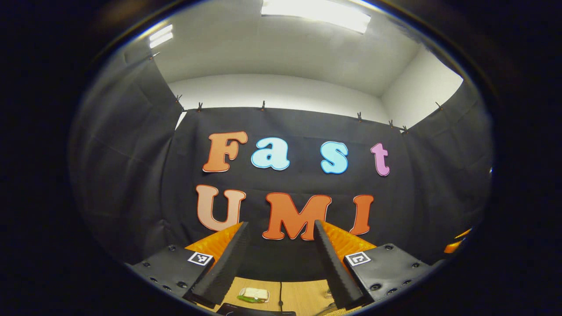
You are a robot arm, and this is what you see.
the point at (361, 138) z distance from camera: 85 cm
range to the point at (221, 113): 92 cm
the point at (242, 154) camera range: 80 cm
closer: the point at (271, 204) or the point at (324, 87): the point at (271, 204)
